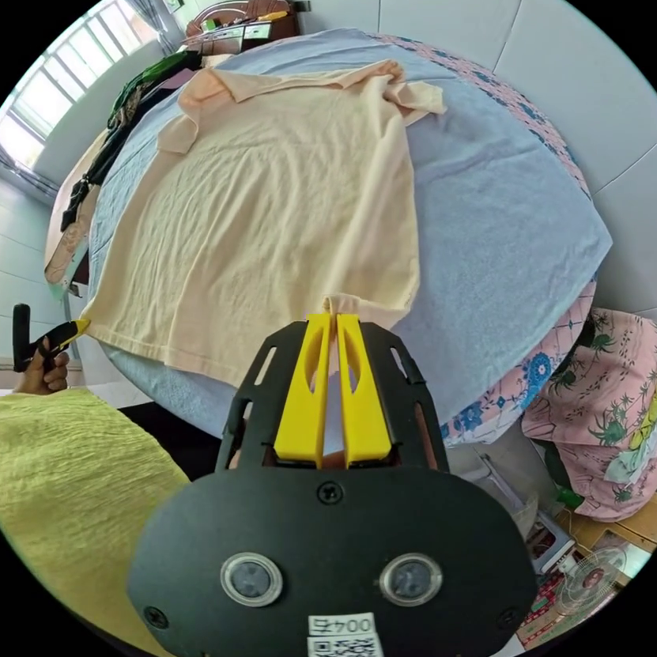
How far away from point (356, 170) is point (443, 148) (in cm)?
17.9

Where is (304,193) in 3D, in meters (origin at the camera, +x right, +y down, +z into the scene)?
(-0.037, -0.201, 0.295)

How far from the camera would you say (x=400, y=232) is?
27.2 centimetres

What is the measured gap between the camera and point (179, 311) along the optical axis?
0.305 m

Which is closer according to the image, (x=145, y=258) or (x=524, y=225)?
(x=524, y=225)

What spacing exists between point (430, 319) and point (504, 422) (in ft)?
0.676

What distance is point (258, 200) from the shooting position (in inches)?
12.02

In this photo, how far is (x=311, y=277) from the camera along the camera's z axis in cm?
28.0

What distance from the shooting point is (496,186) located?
272 mm

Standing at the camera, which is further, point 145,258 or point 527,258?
point 145,258

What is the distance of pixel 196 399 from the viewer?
29.2 centimetres

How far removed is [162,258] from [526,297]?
0.607 m

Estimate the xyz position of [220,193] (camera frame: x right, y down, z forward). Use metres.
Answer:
(-0.188, -0.233, 0.317)

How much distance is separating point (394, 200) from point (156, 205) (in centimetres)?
46.5

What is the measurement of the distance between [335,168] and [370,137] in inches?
3.95

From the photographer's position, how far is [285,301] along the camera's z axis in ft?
0.928

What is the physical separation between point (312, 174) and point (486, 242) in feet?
0.942

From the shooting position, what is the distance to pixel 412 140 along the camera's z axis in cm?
29.1

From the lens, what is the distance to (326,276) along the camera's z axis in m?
0.277

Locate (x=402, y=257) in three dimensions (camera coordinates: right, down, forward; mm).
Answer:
(95, -92, 270)
